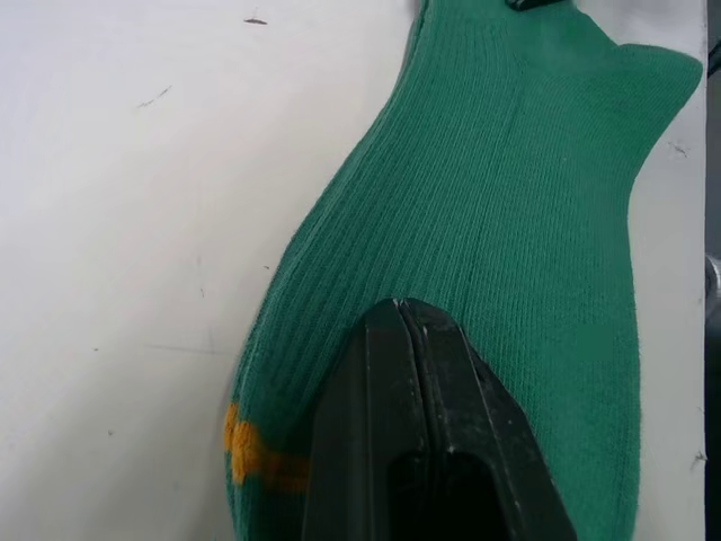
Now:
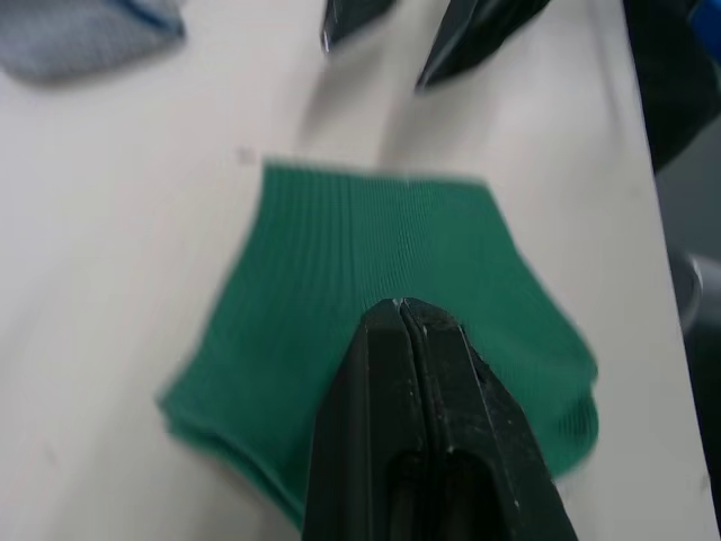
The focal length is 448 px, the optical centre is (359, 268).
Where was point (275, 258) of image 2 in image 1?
moved
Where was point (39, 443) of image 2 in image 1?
out of view
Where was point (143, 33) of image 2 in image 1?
out of view
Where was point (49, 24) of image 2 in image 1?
out of view
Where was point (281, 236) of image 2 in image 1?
moved
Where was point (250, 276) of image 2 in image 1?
moved
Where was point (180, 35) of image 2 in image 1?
out of view
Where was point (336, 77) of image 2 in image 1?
out of view
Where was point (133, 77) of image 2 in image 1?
out of view
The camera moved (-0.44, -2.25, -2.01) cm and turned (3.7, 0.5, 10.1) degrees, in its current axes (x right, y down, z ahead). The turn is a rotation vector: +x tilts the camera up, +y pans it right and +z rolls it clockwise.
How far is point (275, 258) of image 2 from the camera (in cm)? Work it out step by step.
In image 1: it moved, so can't triangulate
Depth by eye: about 12.9 cm
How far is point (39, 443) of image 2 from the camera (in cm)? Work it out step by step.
In image 1: out of view, so can't triangulate
Depth by eye: about 11.2 cm
